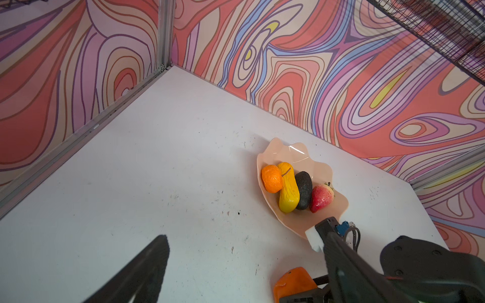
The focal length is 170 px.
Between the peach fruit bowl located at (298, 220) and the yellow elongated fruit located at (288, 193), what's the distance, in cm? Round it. 7cm
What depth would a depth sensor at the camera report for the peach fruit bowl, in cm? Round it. 39cm
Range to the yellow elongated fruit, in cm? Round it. 38cm
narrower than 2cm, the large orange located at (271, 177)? No
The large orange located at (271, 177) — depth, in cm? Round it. 37cm
